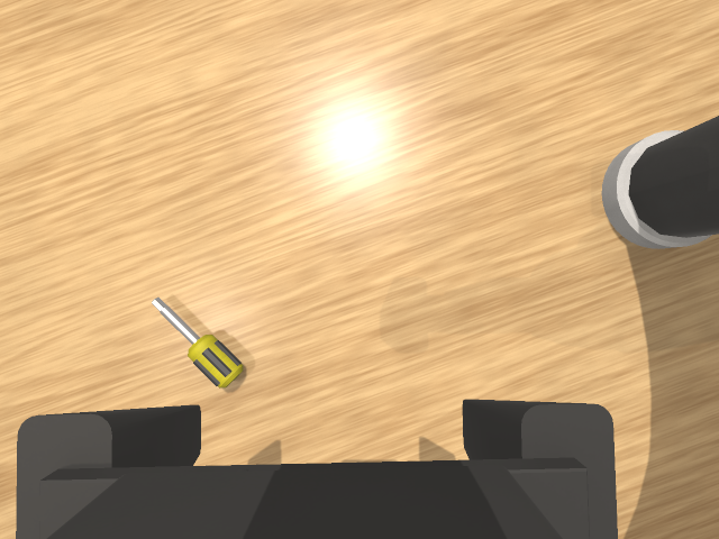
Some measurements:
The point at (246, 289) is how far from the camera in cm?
29.2 cm

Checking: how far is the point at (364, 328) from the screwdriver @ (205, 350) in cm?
12.1 cm

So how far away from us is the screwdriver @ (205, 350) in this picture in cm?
26.7 cm

